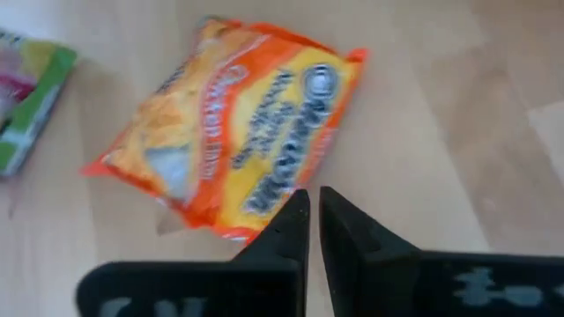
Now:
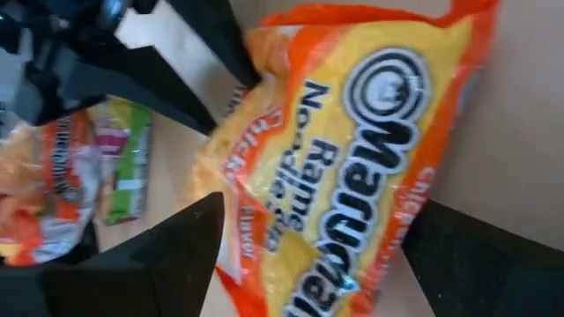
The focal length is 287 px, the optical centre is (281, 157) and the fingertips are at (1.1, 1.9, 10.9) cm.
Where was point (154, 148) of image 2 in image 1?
[60, 109]
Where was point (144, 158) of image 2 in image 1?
[45, 116]
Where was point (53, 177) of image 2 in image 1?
out of view
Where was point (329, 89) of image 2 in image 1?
[292, 76]
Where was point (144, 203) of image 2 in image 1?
[23, 165]
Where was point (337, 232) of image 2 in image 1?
[287, 153]
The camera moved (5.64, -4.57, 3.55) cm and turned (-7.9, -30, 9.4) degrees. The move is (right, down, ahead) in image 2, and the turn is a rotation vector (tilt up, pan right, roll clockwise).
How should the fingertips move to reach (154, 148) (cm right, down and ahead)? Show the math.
Match in image 1: (60, 109)
Lens distortion: small
With the camera's turn undone = (60, 109) rotated by (7.9, 30, -9.4) degrees = (234, 100)
Disparity in x = 234 - 154 = 80 px
Pixels from centre = 234 - 281 = -47 px
Depth = (focal length * move right - pixels from centre * move ahead) / disparity = (287 * 5.64 - (-47) * 3.55) / 80 = (1618.68 - (-166.85)) / 80 = 1785.53 / 80 = 22.3 cm
Right of the camera = (x - centre x) * depth / focal length = (154 - 281) * 22.3 / 287 = -9.9 cm
Down from the camera = (y - centre y) * depth / focal length = (148 - 157) * 22.3 / 287 = -0.7 cm
From the fingertips = (right, down, depth) - fingertips = (-9.9, -0.7, 22.3) - (1.1, 1.9, 10.9) = (-11.0, -2.6, 11.4) cm
Is that point where the fingertips would close? no
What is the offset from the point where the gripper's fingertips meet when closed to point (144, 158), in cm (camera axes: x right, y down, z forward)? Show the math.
Match in image 1: (45, 116)
Lens distortion: small
With the camera's turn undone = (45, 116) rotated by (7.9, 30, -9.4) degrees = (226, 108)
Disparity in x = 226 - 144 = 82 px
Pixels from centre = 226 - 281 = -55 px
Depth = (focal length * move right - pixels from centre * move ahead) / disparity = (287 * 5.64 - (-55) * 3.55) / 82 = (1618.68 - (-195.25)) / 82 = 1813.93 / 82 = 22.1 cm
Right of the camera = (x - centre x) * depth / focal length = (144 - 281) * 22.1 / 287 = -10.5 cm
Down from the camera = (y - centre y) * depth / focal length = (158 - 157) * 22.1 / 287 = 0.1 cm
From the fingertips = (right, down, depth) - fingertips = (-10.5, 0.1, 22.1) - (1.1, 1.9, 10.9) = (-11.6, -1.8, 11.2) cm
Is that point where the fingertips would close? no
